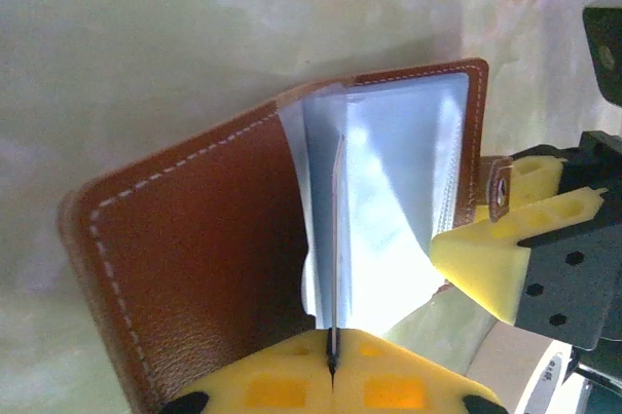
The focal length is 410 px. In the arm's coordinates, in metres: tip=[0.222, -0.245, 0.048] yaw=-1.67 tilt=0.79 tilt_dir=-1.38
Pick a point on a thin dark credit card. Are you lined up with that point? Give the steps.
Thin dark credit card: at (335, 242)
Spot straight below the gripper: (280, 292)
Error right in the image ≈ 0.017 m
Error up in the image ≈ 0.011 m
Image right, in the arm's axes = (cos(yaw), sin(yaw)) = (cos(-1.67), sin(-1.67)) = (-0.099, -0.995)
Image up, in the arm's axes = (-sin(yaw), cos(yaw)) = (0.995, -0.099)
Move = error right · image right + error up · image up = 0.017 · (-0.099, -0.995) + 0.011 · (0.995, -0.099) = (0.009, -0.018) m
Target = tip + move = (0.222, -0.245) + (0.009, -0.018) = (0.231, -0.263) m
Length of the move = √(0.009² + (-0.018)²) = 0.02012 m
Lined up (within 0.02 m)? 0.02012 ≥ 0.02, so no
